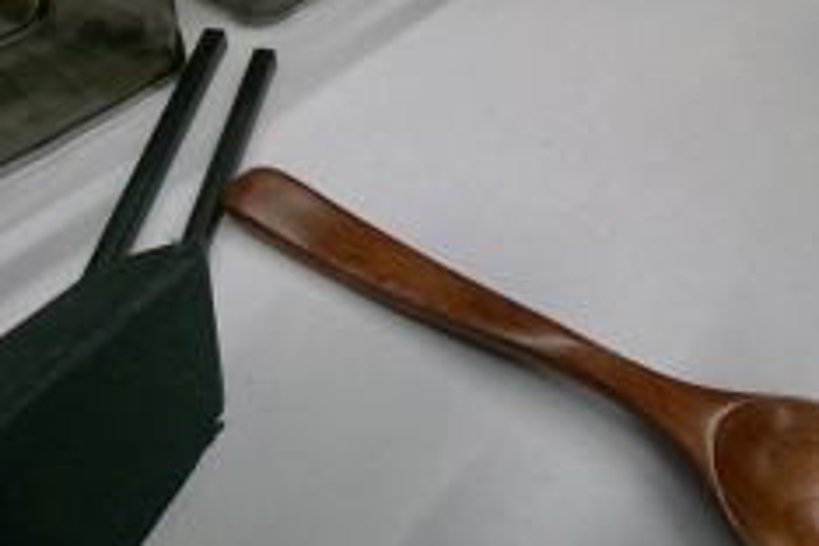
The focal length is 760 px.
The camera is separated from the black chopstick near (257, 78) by 20 centimetres.
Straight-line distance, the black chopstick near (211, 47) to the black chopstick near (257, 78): 2 centimetres.
